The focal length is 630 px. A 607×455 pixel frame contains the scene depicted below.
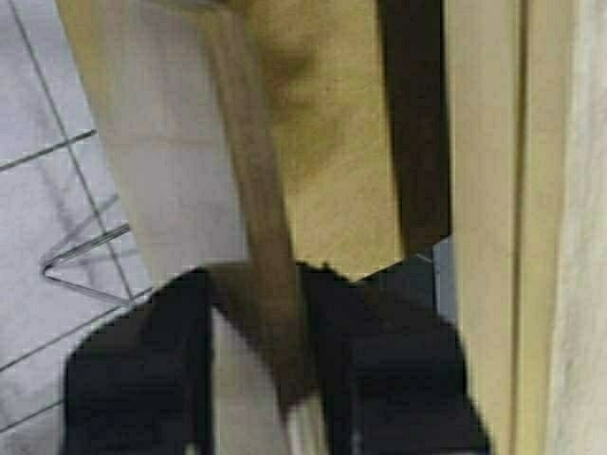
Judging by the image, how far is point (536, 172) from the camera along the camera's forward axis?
28.3 centimetres
